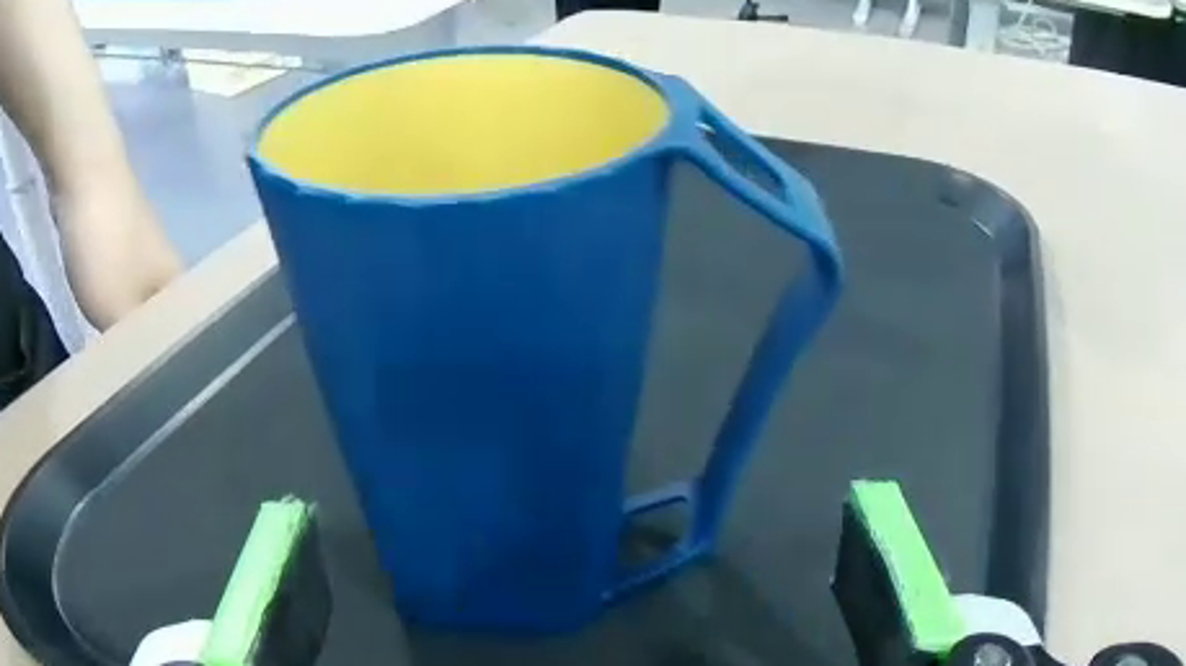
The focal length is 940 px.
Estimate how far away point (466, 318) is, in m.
0.149
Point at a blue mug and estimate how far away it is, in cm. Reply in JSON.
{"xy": [518, 347], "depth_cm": 15.4}
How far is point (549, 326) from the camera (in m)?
0.154
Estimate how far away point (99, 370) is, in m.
0.307
